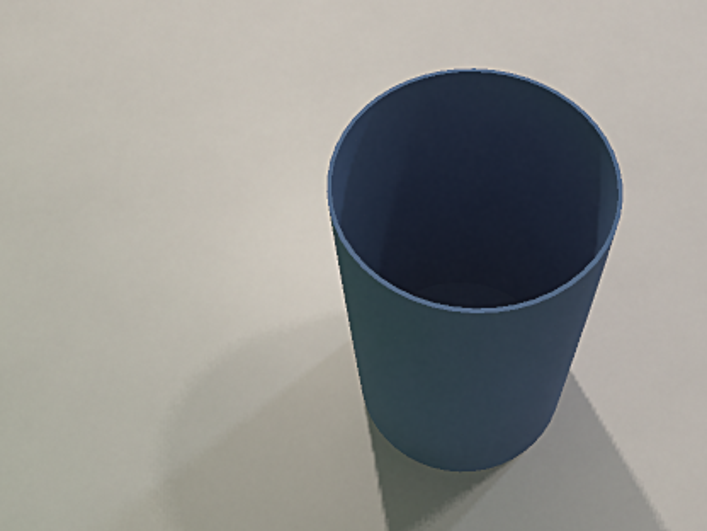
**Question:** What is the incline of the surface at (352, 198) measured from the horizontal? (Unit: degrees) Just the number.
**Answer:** 90

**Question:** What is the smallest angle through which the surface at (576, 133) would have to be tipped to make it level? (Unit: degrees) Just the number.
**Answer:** 90

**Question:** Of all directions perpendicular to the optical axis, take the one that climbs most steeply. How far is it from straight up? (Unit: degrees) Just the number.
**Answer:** 60

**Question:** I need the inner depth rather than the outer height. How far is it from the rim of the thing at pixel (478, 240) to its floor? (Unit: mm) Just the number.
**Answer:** 172

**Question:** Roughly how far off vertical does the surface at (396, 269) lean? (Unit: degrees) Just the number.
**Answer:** 1

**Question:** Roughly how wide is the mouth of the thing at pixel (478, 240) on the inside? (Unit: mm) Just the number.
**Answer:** 104

